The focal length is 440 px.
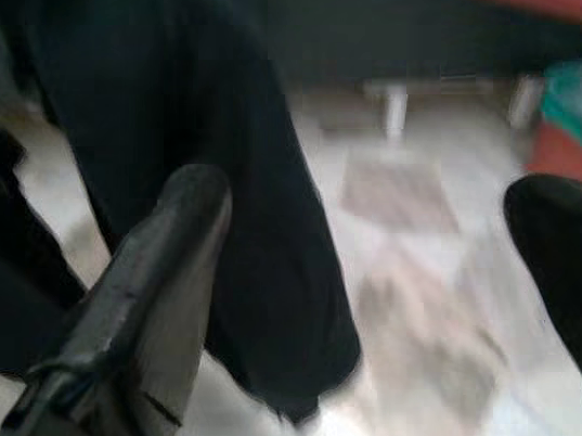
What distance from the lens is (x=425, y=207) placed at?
1024mm

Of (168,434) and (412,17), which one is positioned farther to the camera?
(412,17)

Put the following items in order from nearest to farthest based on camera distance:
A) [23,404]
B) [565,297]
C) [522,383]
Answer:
1. [23,404]
2. [565,297]
3. [522,383]

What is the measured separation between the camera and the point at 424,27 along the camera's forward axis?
0.86 m

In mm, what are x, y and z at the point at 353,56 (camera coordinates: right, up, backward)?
(135, 342, -910)

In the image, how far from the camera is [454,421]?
0.69m

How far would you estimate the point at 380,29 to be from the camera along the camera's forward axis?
0.87 metres

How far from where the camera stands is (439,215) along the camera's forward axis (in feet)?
3.29

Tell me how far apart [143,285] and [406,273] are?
0.88 meters

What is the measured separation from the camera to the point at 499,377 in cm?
73.6

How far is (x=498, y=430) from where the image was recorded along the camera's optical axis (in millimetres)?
679

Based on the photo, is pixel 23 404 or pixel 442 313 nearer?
pixel 23 404

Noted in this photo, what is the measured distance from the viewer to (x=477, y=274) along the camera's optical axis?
883 mm

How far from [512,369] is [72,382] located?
0.84 meters

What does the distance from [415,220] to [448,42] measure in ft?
1.28

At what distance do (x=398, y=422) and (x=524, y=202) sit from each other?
0.69 meters

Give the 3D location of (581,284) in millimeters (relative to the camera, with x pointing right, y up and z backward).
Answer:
(53, -12, -76)

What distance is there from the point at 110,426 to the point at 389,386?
0.74m

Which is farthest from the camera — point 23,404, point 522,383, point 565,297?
point 522,383

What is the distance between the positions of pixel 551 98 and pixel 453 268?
46.0cm

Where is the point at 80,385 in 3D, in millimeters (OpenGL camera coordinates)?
(-29, -23, -61)

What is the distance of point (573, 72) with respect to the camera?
0.94 m

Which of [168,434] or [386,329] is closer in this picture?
[168,434]
